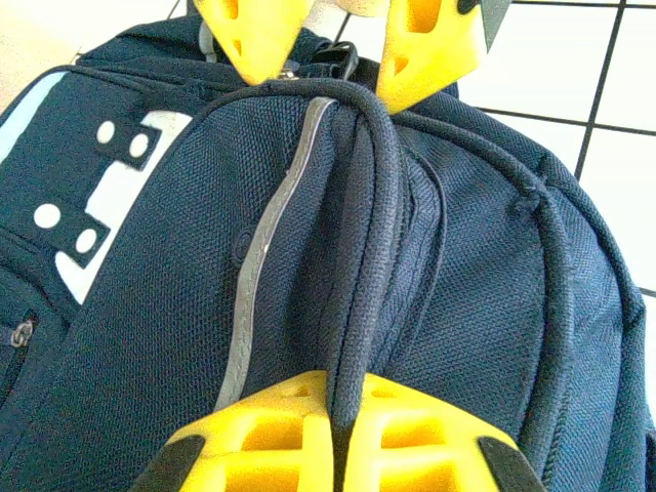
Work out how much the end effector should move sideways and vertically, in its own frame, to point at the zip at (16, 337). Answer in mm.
left 162 mm, down 61 mm
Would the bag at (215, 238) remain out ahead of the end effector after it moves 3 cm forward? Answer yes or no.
yes
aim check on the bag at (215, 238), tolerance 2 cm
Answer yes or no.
no
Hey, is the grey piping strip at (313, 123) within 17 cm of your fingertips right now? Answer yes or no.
yes
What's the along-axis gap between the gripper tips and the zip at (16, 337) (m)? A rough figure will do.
about 0.10 m
